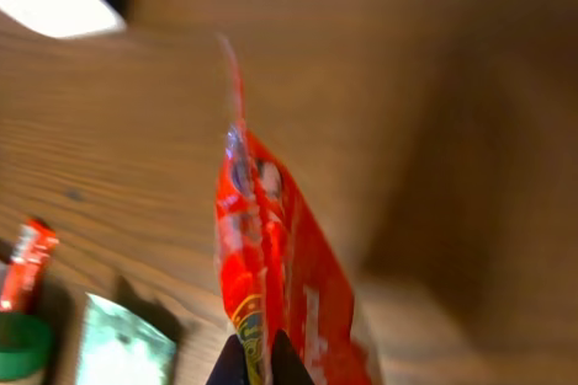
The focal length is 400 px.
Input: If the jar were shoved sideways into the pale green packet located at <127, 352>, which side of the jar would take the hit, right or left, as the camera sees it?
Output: Right.
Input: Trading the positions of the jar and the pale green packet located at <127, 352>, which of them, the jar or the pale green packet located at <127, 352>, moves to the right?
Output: The jar.
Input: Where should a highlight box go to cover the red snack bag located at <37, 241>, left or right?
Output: Left.
